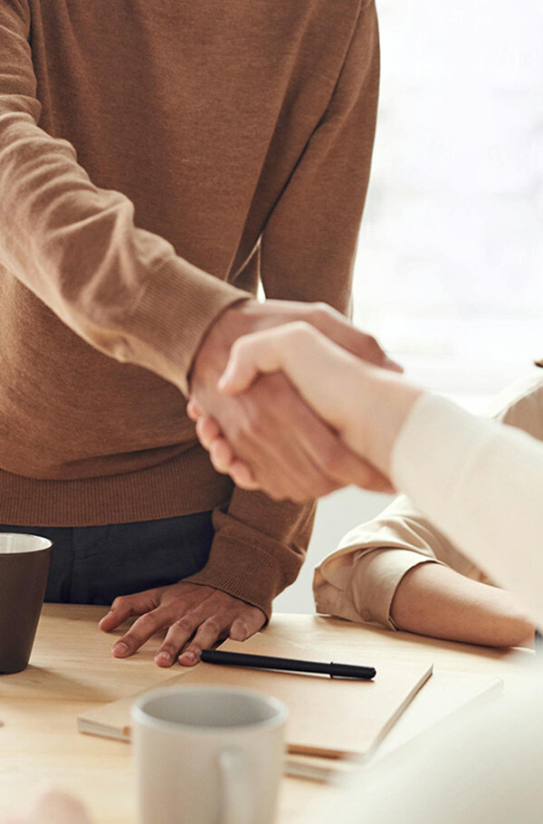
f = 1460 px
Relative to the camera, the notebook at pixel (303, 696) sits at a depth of 103.6 centimeters.
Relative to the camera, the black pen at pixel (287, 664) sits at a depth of 109.2 centimeters.
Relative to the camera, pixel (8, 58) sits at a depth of 120.2 centimeters.
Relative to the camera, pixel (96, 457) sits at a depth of 135.7 centimeters.
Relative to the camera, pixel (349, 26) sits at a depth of 139.3 centimeters.
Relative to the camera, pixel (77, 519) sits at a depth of 134.7 centimeters.
